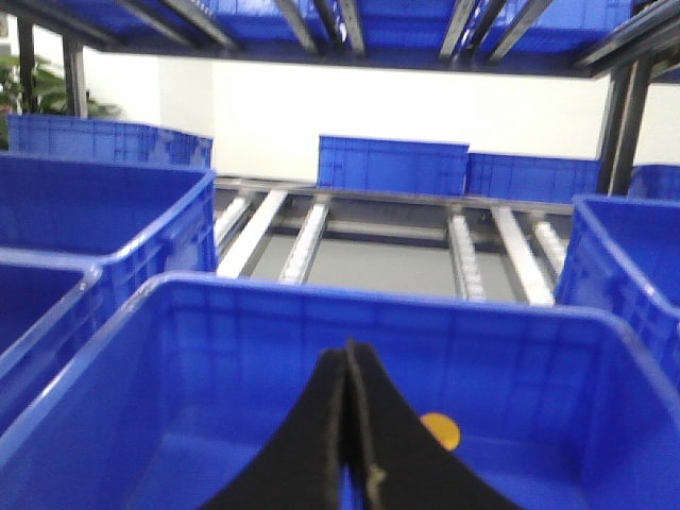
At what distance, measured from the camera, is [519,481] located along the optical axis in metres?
0.49

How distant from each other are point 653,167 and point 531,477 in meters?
1.61

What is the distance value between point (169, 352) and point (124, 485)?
12.0cm

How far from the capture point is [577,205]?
28.59 inches

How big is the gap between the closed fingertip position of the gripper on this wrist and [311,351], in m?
0.40

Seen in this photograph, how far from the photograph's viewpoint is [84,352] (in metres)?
0.39

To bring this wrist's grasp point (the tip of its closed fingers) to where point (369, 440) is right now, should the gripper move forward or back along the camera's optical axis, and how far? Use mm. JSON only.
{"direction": "back", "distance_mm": 39}

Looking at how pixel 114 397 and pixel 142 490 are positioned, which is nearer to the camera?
pixel 114 397

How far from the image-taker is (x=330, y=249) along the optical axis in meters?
1.09

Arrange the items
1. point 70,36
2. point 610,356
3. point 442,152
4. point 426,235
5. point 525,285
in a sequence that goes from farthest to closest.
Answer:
point 70,36 → point 442,152 → point 426,235 → point 525,285 → point 610,356

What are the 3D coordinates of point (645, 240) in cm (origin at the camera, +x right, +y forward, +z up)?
(44.6, 76.3, 0.3)

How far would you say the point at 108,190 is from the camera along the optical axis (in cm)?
82.7

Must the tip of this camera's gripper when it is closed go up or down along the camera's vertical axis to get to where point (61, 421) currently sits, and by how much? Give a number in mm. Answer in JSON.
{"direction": "down", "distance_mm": 86}

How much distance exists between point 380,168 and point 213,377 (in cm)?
106.1

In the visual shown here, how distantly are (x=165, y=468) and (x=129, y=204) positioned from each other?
46.8cm

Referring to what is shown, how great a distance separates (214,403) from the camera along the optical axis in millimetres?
552

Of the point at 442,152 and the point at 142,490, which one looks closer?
the point at 142,490

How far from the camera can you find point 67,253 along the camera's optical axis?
0.88m

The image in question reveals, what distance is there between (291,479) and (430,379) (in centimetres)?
46.1

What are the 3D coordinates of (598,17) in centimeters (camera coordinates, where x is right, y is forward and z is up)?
(81.1, 163.3, 69.7)

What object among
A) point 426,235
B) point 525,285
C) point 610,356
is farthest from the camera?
point 426,235

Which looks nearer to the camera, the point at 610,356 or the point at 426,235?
the point at 610,356

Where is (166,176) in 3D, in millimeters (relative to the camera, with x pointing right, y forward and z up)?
(-261, 804, 101)

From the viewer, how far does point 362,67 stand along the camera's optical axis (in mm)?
2022

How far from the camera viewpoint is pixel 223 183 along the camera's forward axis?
3.904 feet

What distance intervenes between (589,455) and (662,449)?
0.397 feet

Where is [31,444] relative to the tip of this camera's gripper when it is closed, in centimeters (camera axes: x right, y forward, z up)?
(-18.8, 20.4, -9.1)
